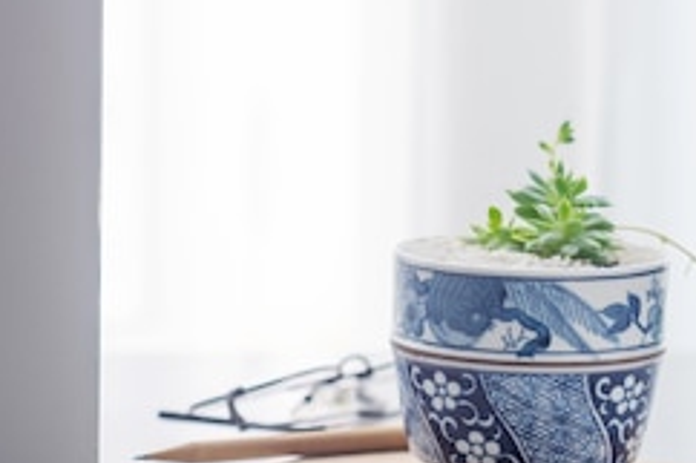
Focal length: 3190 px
1. Need depth of the small green plant from the camera.
roughly 96.3 cm
2. Based on this photo, what's the distance between the blue and white ceramic pot seen at (524, 366) and the eyeglasses seen at (300, 398)?
roughly 24.0 cm
3. How far into the scene is the eyeglasses, counting from the camera?
roughly 116.5 cm
4. For this image, determine the depth of the blue and white ceramic pot.
roughly 93.4 cm
5. I want to know how far the spot at (79, 21) is from the camera.
roughly 94.3 cm
